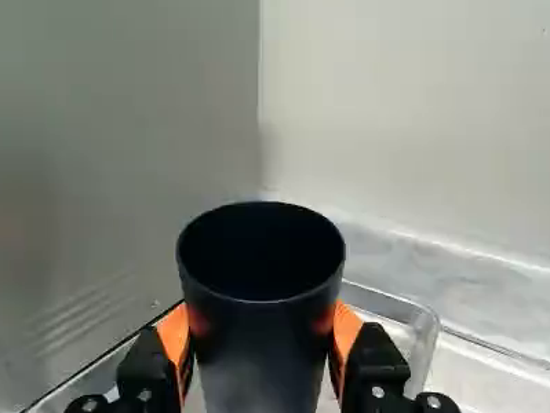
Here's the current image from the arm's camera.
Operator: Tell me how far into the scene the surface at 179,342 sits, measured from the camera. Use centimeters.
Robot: About 14.2 centimeters.
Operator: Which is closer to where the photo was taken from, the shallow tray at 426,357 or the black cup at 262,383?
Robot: The black cup.
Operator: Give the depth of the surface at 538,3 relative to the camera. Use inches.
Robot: About 11.8 inches.
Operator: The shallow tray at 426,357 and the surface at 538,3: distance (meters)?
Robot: About 0.315 meters.
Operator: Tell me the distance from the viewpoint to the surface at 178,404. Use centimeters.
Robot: About 12.7 centimeters.
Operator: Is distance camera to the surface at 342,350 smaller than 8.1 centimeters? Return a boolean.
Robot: False
